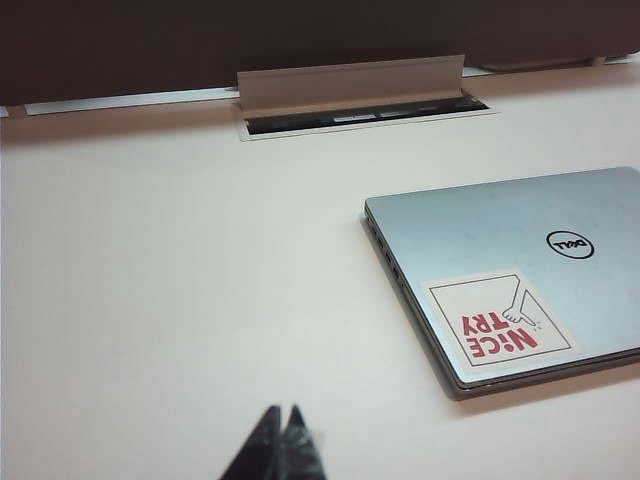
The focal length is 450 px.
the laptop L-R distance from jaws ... right 16.5cm
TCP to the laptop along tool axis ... 26.1cm
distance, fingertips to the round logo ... 39.6cm
